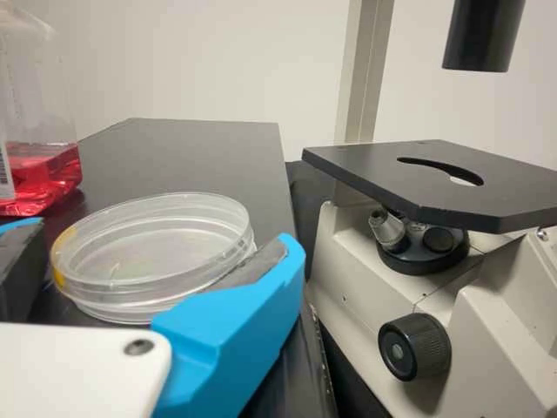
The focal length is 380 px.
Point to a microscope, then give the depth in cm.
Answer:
(435, 192), 27.9 cm

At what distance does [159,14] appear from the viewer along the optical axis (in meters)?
0.972

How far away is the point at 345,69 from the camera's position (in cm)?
43.9

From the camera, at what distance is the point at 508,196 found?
277mm

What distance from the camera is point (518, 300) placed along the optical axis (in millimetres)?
260

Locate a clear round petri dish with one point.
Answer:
(150, 252)

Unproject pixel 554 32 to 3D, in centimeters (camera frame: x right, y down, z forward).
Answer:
(66.3, -42.3, 91.9)

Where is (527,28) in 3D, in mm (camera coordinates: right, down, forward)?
(602, -436, 927)

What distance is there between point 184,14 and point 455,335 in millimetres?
977

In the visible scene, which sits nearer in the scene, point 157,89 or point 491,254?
point 491,254

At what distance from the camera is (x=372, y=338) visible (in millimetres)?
378

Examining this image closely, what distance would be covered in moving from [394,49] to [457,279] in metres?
0.831

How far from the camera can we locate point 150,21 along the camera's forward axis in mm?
979

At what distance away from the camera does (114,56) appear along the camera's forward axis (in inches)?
39.98

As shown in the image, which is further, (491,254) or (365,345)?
(365,345)

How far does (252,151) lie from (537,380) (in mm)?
363

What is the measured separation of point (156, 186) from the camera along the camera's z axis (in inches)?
13.72

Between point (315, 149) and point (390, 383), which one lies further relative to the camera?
point (315, 149)

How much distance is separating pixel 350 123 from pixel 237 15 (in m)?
0.670
